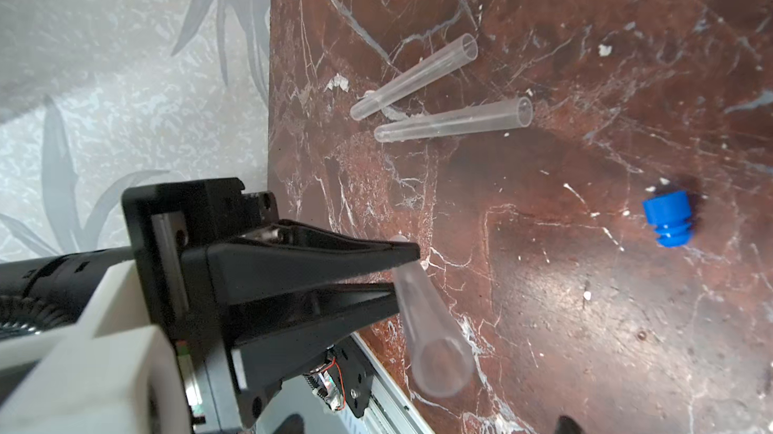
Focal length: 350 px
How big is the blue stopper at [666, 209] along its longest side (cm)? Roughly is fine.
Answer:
~2 centimetres
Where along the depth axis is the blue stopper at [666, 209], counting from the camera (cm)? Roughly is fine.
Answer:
~15 centimetres
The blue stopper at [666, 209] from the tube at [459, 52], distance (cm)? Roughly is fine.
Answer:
~15 centimetres
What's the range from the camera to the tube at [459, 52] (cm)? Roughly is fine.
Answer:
~23 centimetres
